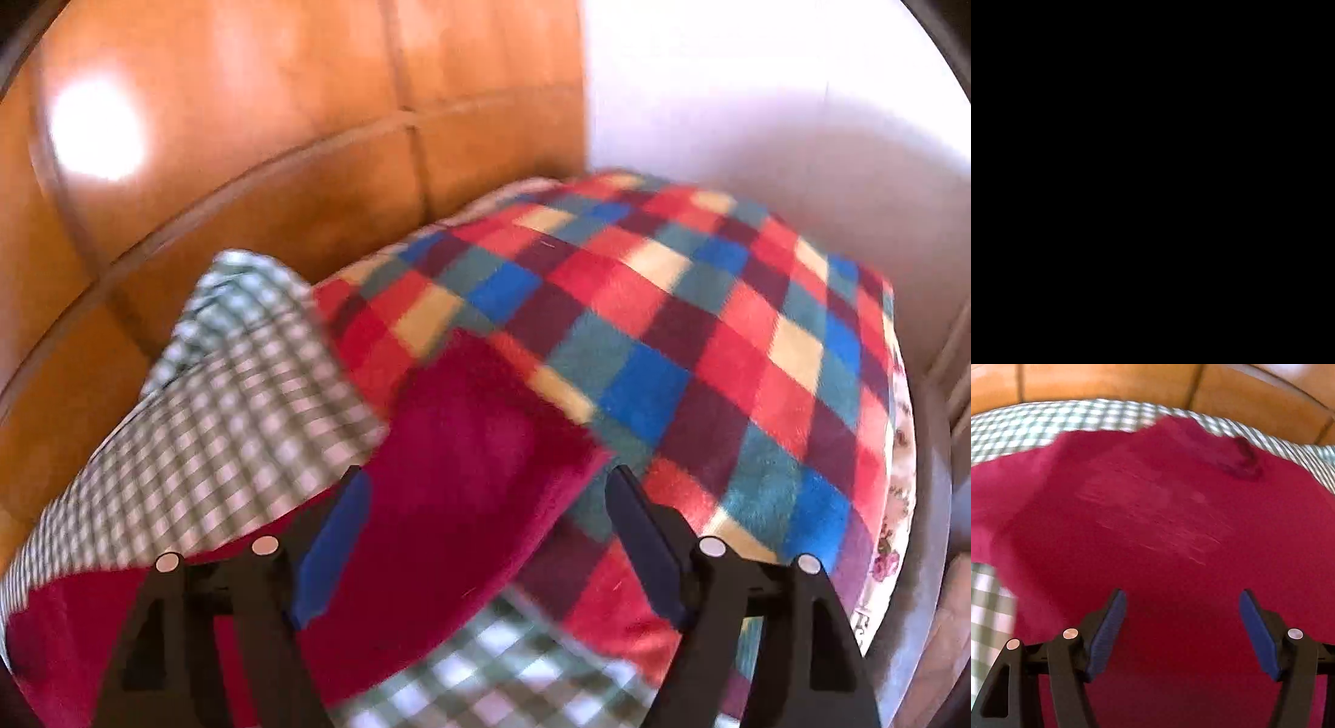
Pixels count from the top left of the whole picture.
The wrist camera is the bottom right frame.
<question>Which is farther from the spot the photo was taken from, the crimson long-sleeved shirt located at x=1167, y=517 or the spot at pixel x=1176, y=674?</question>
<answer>the crimson long-sleeved shirt located at x=1167, y=517</answer>
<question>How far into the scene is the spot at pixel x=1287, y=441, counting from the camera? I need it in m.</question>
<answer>0.378 meters</answer>
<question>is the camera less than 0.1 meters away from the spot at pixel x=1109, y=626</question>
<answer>yes</answer>
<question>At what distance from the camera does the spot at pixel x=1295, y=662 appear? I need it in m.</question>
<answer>0.049 meters</answer>
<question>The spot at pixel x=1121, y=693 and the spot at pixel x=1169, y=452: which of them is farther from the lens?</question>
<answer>the spot at pixel x=1169, y=452</answer>
